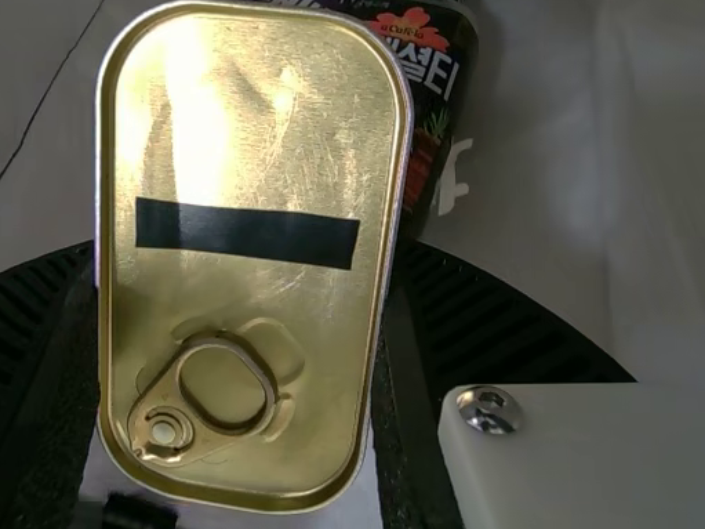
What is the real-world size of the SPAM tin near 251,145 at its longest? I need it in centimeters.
I make the SPAM tin near 251,145 about 9.6 cm.
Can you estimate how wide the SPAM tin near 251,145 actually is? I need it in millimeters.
Just about 54 mm.
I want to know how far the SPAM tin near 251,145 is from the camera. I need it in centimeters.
I'd estimate 9.6 cm.
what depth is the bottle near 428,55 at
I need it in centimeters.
It's 22.5 cm away.
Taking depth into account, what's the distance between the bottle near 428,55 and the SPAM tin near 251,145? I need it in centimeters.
Approximately 15.5 cm.
